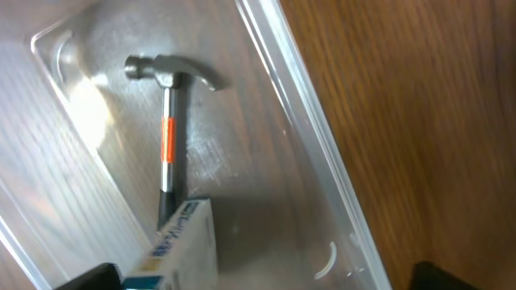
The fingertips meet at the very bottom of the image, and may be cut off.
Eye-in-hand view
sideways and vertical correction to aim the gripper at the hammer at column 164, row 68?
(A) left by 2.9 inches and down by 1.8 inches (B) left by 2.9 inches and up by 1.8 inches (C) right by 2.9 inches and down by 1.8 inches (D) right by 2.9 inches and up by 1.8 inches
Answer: (B) left by 2.9 inches and up by 1.8 inches
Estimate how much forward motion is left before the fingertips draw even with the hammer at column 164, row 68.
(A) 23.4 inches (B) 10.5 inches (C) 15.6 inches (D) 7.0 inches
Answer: (D) 7.0 inches
